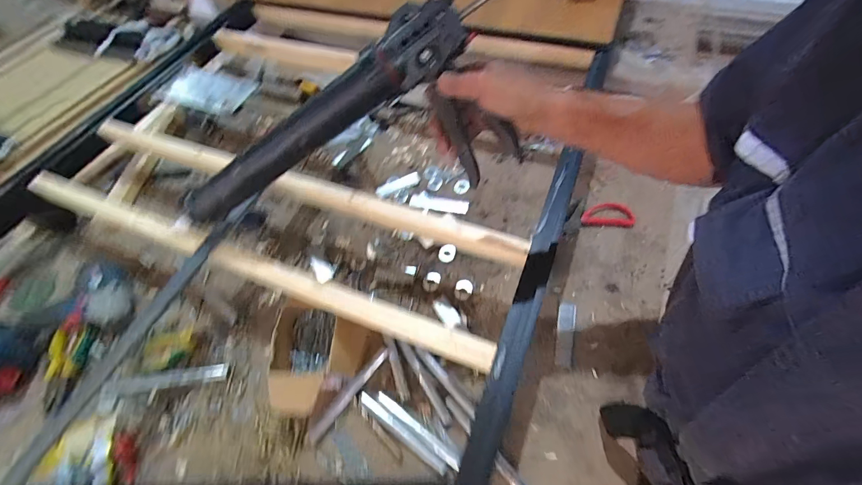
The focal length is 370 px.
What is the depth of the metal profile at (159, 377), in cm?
58.4
